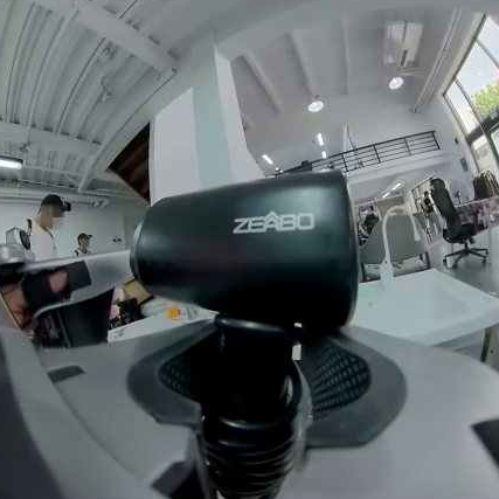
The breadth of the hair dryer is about 7.4 cm.
